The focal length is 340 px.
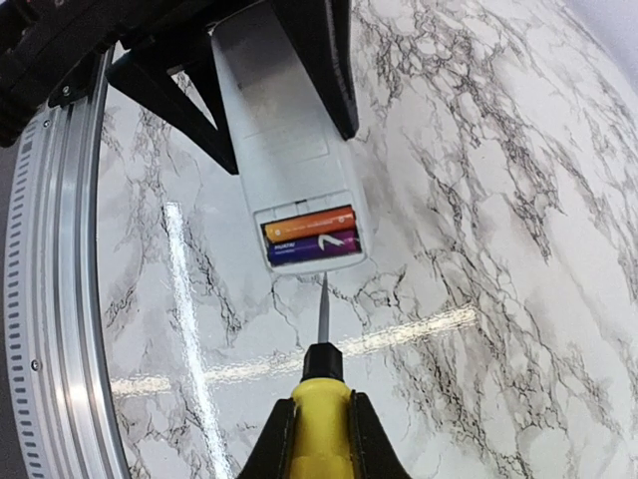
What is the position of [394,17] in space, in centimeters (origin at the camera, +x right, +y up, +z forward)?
(9.9, 26.1, 34.5)

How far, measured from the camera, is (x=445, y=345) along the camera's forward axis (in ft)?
0.770

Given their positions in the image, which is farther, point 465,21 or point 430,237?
point 465,21

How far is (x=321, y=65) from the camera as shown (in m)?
0.110

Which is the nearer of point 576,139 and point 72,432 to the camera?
point 72,432

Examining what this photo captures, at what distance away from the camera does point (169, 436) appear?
21.9 cm

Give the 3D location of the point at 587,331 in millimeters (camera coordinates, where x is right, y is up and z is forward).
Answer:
(245, -84, 228)

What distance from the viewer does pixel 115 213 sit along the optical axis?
277mm

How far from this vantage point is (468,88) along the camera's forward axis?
30.8 centimetres

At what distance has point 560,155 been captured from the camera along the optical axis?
0.282 meters

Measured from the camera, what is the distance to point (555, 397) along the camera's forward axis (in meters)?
0.214

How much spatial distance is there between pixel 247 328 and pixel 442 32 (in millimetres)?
379

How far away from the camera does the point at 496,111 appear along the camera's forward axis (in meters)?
0.298

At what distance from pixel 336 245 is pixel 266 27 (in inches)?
4.06

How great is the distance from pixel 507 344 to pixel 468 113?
0.215 m

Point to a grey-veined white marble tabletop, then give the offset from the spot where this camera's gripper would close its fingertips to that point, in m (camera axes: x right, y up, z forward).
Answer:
(478,200), offset (0.141, 0.083, 0.175)

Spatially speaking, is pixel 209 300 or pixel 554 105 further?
pixel 554 105

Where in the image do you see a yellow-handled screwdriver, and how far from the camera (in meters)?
(321, 394), 0.089 meters

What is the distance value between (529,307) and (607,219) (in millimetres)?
145
